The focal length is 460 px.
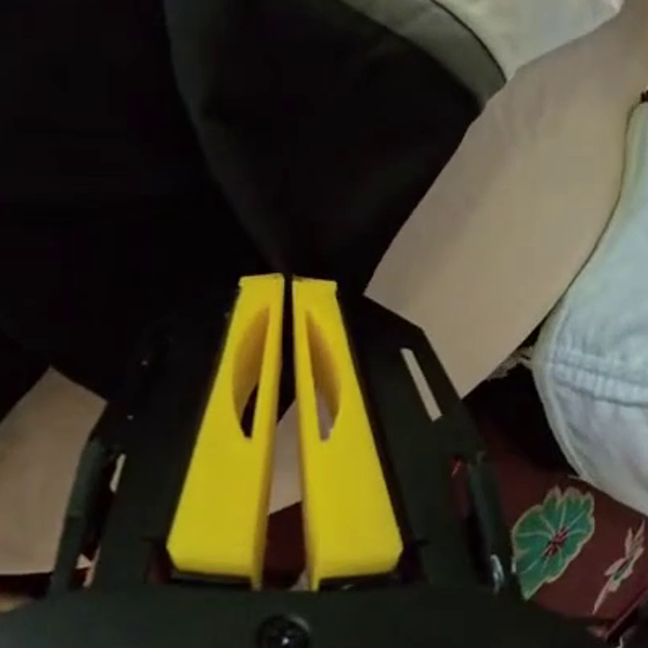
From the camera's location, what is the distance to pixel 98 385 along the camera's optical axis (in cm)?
15.6

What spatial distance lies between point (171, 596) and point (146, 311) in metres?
0.13

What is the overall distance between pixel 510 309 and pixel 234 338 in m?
0.22

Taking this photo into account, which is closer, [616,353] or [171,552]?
[171,552]

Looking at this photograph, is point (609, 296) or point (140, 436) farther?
point (609, 296)

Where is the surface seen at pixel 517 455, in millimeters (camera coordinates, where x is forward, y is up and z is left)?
(424, -131, -191)

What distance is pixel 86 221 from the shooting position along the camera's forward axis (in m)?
0.14

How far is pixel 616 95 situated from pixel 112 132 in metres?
0.36

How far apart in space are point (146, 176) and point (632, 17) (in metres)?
0.43

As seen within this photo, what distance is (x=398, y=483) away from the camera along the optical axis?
0.08 meters

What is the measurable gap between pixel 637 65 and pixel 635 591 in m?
0.80

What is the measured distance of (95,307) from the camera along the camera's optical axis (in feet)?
0.49

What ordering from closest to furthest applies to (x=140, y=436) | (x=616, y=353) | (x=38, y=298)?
(x=140, y=436), (x=38, y=298), (x=616, y=353)

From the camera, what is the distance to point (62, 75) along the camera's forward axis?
132 millimetres

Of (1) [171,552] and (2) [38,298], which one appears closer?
(1) [171,552]

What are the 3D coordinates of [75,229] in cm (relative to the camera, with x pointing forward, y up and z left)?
(13.9, 3.1, 8.5)

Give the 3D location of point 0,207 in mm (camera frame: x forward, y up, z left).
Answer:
(122, 37, 105)

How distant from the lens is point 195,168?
0.16m

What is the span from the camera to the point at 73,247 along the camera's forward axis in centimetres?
14.0

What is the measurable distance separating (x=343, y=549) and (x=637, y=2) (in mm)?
494

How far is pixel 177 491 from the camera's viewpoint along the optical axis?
0.230 ft

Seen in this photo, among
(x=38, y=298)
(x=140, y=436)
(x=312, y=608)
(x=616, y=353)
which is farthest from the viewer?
(x=616, y=353)

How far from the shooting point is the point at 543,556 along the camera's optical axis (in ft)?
1.52
